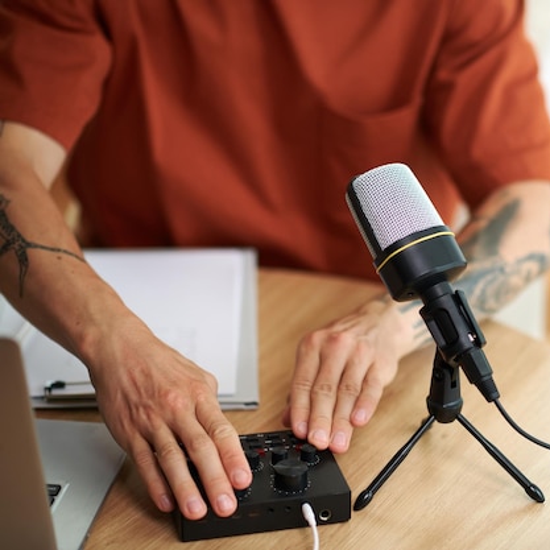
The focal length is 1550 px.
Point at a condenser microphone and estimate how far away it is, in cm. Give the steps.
Position in the image: (421, 264)
Opposite edges: (371, 172), (492, 398)
Size in the image = sqrt((492 - 371)^2 + (398 - 172)^2) = 256 px
Real size ≈ 17.6 cm
Distance from the camera = focal length * real size / size in the image = 1550 * 17.6 / 256 = 106.6 cm
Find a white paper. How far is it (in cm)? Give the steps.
Position in the image: (166, 310)
Opposite edges: (24, 352), (243, 289)
Size in the image = sqrt((243 - 24)^2 + (352 - 289)^2) = 228 px
Real size ≈ 20.0 cm
Distance from the camera = focal length * real size / size in the image = 1550 * 20.0 / 228 = 136.0 cm
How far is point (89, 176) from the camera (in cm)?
157.6
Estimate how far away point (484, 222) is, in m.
1.406
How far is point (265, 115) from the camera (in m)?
1.506
